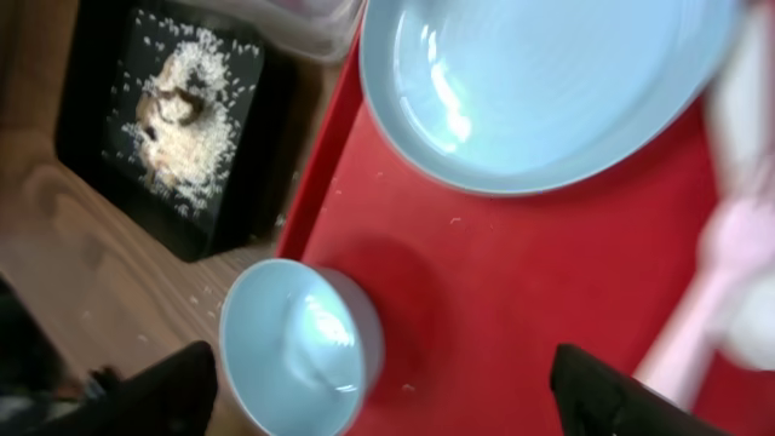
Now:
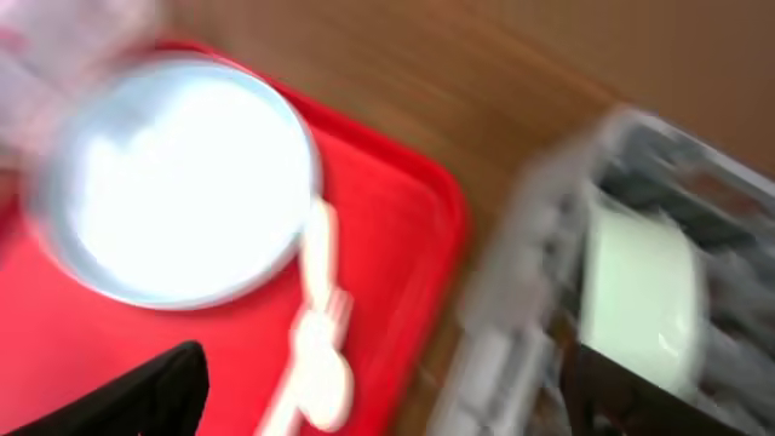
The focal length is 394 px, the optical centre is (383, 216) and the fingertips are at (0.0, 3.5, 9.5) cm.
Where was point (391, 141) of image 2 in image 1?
out of view
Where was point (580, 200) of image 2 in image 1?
out of view
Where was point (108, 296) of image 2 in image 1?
[432, 177]
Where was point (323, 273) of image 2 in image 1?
[754, 133]
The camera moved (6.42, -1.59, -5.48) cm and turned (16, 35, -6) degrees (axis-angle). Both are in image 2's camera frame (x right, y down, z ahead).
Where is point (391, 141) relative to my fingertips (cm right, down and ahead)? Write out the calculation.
Match in image 1: out of view, so can't triangulate
Depth ≈ 31.5 cm
Right of the camera = (x - centre x) · depth / focal length = (391 - 383) · 31.5 / 394 = 0.6 cm
Down from the camera = (y - centre y) · depth / focal length = (141 - 216) · 31.5 / 394 = -6.0 cm
From the fingertips = (right, down, depth) - fingertips = (0.6, -6.0, 31.5) - (0.0, 3.5, 9.5) = (0.6, -9.5, 22.0) cm
Would the fingertips close on that exact spot? no
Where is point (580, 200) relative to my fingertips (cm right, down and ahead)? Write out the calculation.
Match in image 1: out of view, so can't triangulate
Depth ≈ 24.4 cm
Right of the camera = (x - centre x) · depth / focal length = (580 - 383) · 24.4 / 394 = 12.2 cm
Down from the camera = (y - centre y) · depth / focal length = (200 - 216) · 24.4 / 394 = -1.0 cm
From the fingertips = (right, down, depth) - fingertips = (12.2, -1.0, 24.4) - (0.0, 3.5, 9.5) = (12.2, -4.5, 14.9) cm
Would the fingertips close on that exact spot? no
